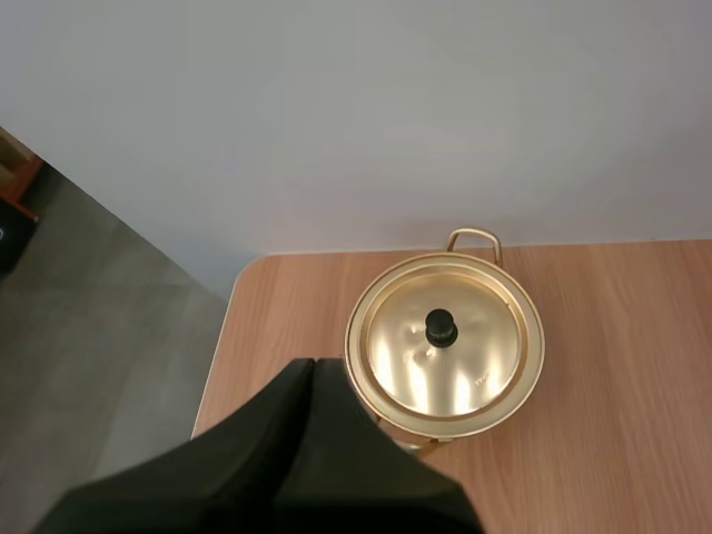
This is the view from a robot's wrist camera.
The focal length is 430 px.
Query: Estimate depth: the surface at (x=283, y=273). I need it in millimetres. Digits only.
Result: 539
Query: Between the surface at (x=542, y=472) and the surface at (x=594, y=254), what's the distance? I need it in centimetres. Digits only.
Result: 22.6
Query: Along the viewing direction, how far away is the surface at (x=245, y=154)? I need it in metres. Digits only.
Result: 0.397
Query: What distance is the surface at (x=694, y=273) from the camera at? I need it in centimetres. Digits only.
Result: 41.7
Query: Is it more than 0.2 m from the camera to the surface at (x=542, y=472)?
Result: yes
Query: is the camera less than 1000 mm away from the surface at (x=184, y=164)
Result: yes
